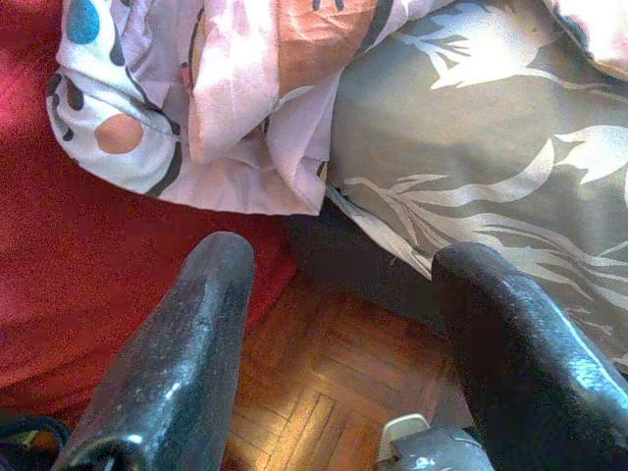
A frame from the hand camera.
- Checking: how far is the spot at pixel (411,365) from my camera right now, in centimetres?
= 55.7
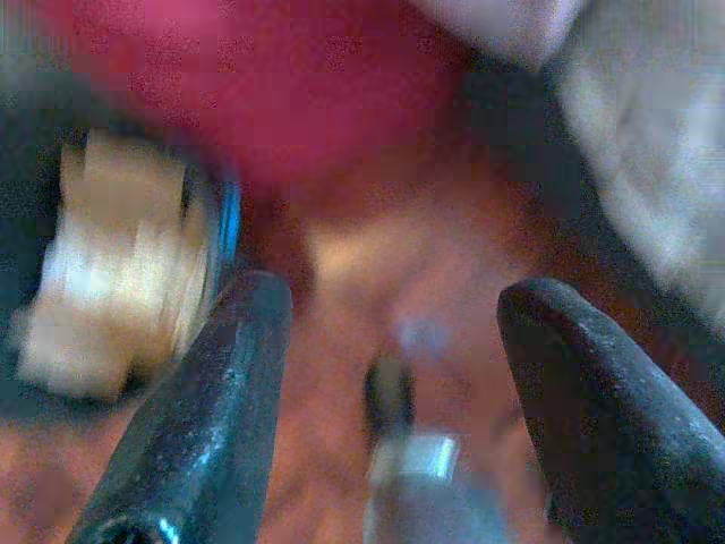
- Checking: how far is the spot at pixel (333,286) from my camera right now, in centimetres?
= 67.2
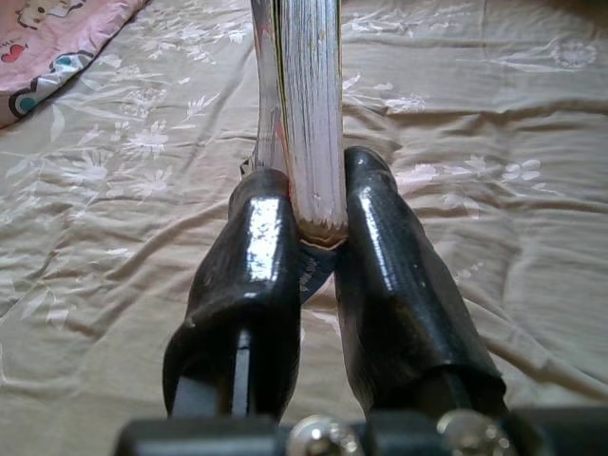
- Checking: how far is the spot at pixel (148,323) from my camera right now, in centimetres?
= 41.9
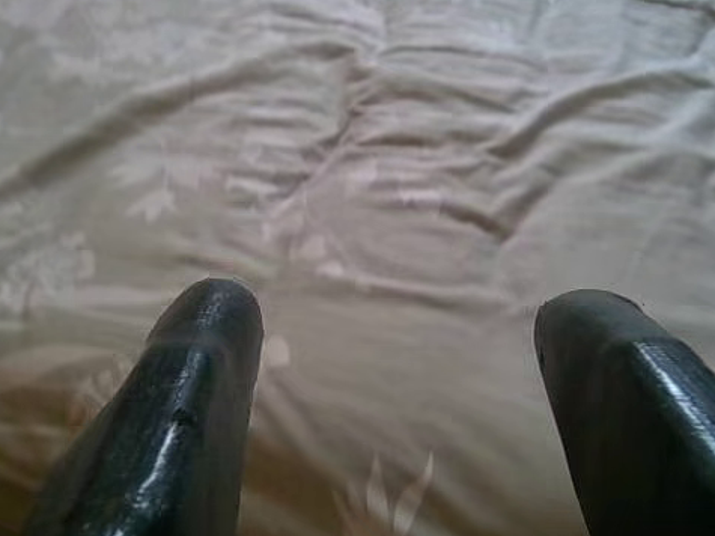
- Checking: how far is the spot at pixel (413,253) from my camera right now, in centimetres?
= 37.5
